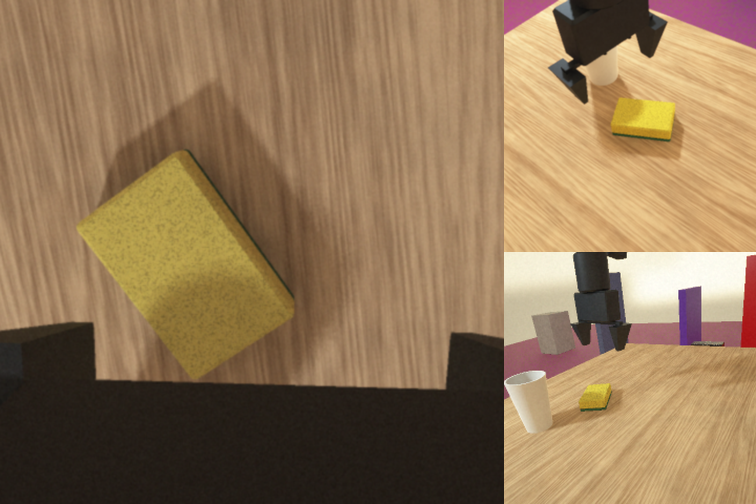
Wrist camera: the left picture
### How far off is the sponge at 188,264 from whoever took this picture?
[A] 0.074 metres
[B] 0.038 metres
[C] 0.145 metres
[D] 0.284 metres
[D] 0.284 metres

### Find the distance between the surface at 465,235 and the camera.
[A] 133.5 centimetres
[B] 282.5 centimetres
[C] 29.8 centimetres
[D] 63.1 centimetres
[C] 29.8 centimetres

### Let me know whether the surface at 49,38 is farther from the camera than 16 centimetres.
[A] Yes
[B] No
[A] Yes

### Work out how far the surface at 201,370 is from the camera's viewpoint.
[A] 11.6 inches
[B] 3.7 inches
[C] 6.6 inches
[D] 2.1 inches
[A] 11.6 inches

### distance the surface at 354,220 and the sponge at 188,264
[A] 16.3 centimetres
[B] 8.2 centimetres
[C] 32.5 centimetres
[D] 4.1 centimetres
[B] 8.2 centimetres

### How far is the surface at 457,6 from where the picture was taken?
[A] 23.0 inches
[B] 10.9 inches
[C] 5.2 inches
[B] 10.9 inches

